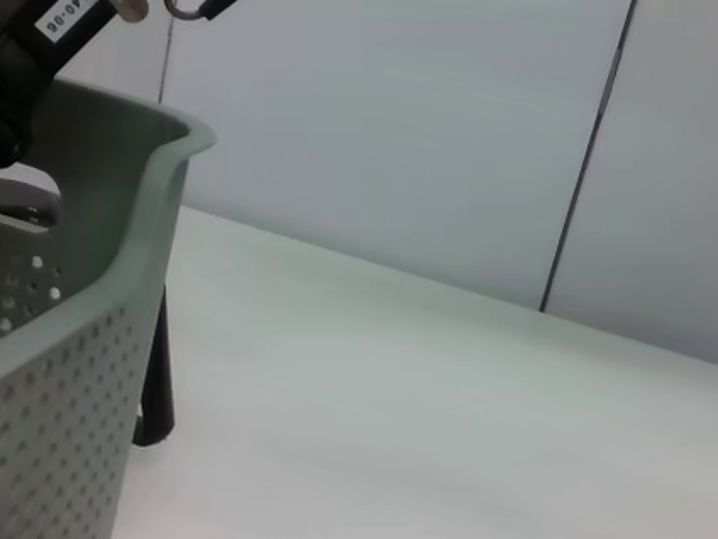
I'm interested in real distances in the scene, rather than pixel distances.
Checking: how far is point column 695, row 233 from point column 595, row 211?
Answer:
Roughly 8.4 cm.
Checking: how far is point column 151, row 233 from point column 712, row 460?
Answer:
Roughly 49.1 cm.
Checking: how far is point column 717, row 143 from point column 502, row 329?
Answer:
Roughly 23.9 cm.
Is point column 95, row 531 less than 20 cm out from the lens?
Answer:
No.
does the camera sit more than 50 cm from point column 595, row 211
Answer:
Yes.
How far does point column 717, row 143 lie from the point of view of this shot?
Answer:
Roughly 86.0 cm.
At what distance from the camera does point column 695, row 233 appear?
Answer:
Roughly 88.2 cm.
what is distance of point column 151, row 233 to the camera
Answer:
Roughly 31.9 cm.
